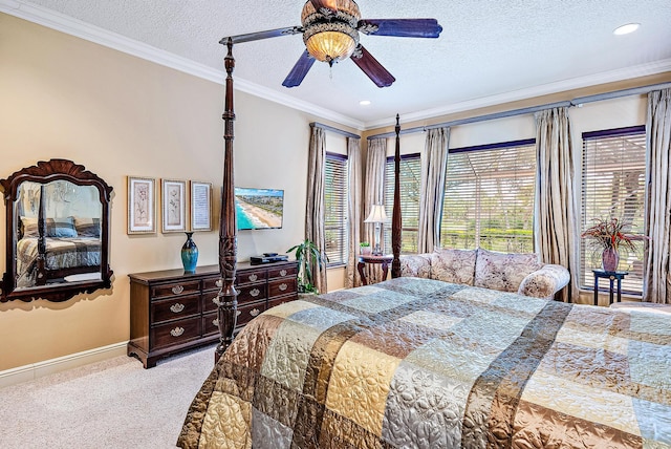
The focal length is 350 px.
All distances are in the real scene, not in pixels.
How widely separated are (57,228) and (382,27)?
291cm

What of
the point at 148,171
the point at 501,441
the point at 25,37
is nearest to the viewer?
the point at 501,441

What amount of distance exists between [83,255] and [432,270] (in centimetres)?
375

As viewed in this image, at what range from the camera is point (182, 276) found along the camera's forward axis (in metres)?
3.21

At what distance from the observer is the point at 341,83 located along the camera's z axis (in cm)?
415

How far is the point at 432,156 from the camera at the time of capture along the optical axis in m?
5.09

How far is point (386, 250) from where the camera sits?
582 centimetres

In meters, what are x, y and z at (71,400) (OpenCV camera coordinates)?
(-1.86, 1.24, 2.49)

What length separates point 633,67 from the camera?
369cm

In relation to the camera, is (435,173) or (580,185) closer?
(580,185)

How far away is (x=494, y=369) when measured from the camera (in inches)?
47.9

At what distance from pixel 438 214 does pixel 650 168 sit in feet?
7.48

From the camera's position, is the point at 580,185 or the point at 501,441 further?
the point at 580,185

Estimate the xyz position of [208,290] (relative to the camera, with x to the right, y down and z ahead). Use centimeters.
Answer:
(-122, 63, 339)

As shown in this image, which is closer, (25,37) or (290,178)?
(25,37)

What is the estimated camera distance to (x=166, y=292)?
3105 mm

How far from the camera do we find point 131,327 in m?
3.29

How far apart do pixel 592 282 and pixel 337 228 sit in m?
3.40

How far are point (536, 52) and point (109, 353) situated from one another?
15.8ft

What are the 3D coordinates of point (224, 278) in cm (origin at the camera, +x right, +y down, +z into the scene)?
(-69, 34, 220)

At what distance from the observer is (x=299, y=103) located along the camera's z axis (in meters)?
4.85

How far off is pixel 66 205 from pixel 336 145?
11.9 ft

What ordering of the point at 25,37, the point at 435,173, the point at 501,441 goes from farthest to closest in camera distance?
the point at 435,173 → the point at 25,37 → the point at 501,441
